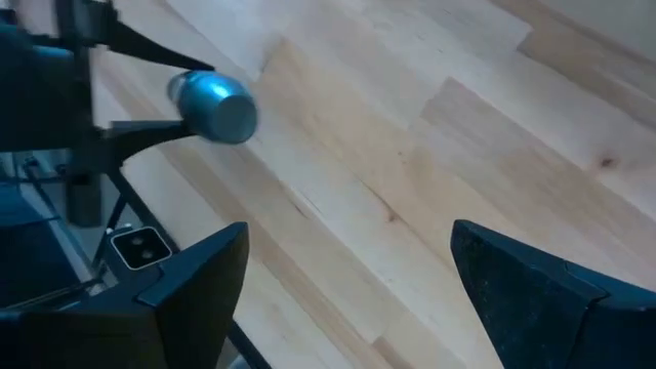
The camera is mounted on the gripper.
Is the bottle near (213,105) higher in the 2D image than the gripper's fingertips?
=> yes
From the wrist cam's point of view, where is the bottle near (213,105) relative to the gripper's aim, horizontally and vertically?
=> 7.9 centimeters to the left, 2.9 centimeters up
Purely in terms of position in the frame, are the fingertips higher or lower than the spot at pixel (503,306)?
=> higher
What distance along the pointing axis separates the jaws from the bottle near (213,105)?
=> about 10.9 centimeters
